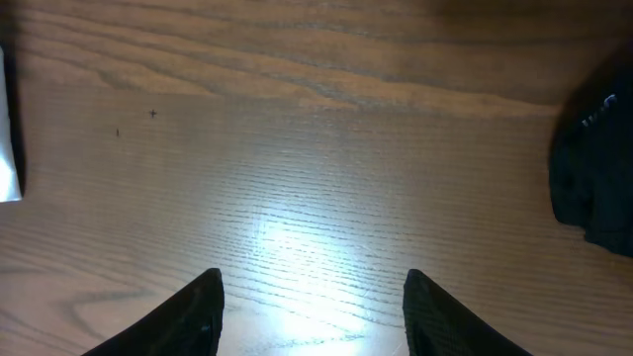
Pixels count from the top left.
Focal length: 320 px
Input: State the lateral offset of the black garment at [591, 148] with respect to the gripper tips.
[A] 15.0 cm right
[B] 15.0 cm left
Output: [A] 15.0 cm right
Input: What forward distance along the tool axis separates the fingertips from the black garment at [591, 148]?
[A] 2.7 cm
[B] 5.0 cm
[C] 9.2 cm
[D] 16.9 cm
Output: [C] 9.2 cm
